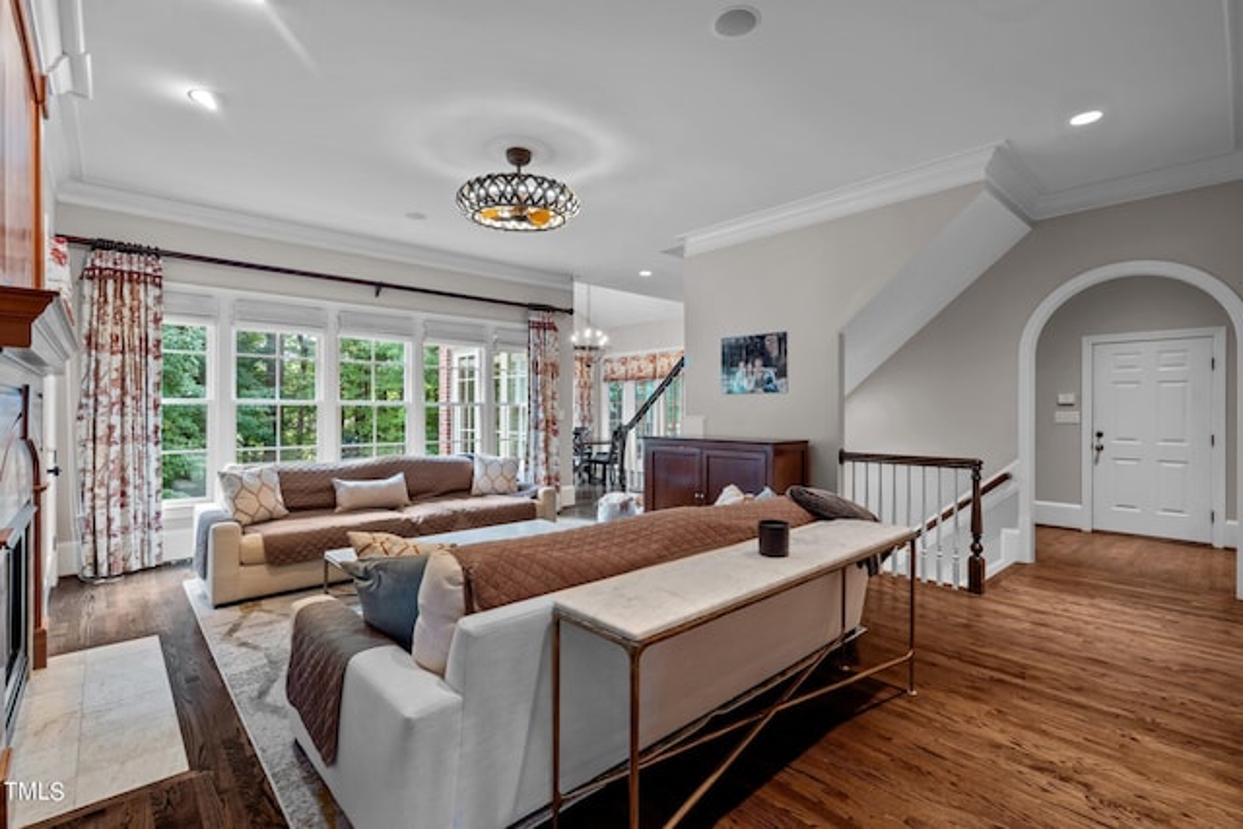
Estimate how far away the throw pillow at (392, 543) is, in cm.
199.6
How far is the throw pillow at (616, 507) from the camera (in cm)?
417.2
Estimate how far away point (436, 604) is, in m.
1.592
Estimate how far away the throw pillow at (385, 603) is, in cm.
179.8
